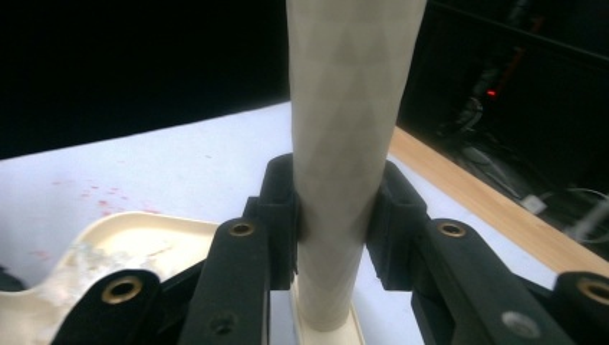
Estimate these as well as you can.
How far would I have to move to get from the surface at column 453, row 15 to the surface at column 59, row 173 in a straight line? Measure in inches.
43.3 in
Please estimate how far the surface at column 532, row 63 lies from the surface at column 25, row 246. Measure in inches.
75.2 in
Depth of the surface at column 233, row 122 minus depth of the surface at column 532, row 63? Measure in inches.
-43.0 in
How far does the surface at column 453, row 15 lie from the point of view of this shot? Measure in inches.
38.5 in
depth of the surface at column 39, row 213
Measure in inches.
9.9 in
